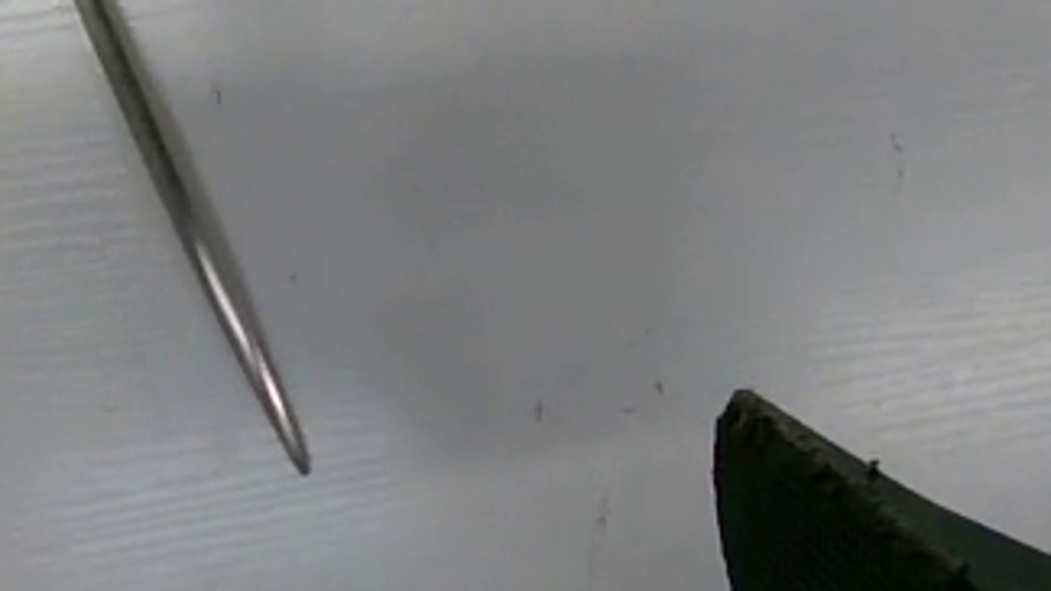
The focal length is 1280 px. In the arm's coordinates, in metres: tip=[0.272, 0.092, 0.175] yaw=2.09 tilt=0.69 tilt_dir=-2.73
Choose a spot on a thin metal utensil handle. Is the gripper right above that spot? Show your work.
Thin metal utensil handle: pixel (131, 79)
Going straight down, the gripper lands at: (310, 208)
Offset right in the picture ≈ -0.042 m
Offset up in the picture ≈ 0.032 m
Picture right, in the arm's axes = (cos(yaw), sin(yaw)) = (cos(2.09), sin(2.09)) = (-0.496, 0.868)
Picture up, in the arm's axes = (-sin(yaw), cos(yaw)) = (-0.868, -0.496)
Move = offset right · picture right + offset up · picture up = -0.042 · (-0.496, 0.868) + 0.032 · (-0.868, -0.496) = (-0.007, -0.052) m
New position = tip + move = (0.272, 0.092) + (-0.007, -0.052) = (0.265, 0.040) m
Distance to move = √((-0.007)² + (-0.052)²) = 0.052 m
Lined up (within 0.02 m)? 0.052 ≥ 0.02, so no
